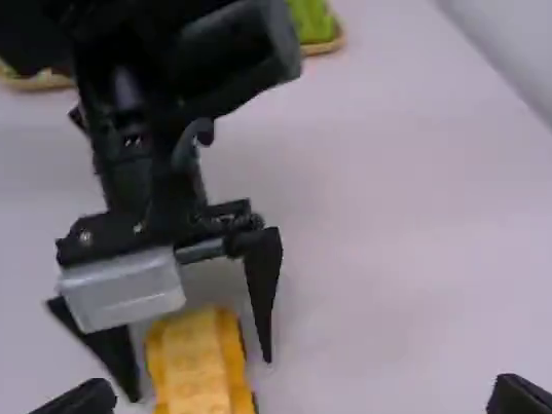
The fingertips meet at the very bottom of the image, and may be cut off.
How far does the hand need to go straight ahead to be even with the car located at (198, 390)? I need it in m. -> Approximately 0.093 meters.
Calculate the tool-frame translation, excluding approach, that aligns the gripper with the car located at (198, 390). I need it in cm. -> Left: 5.7 centimeters, down: 9.0 centimeters.
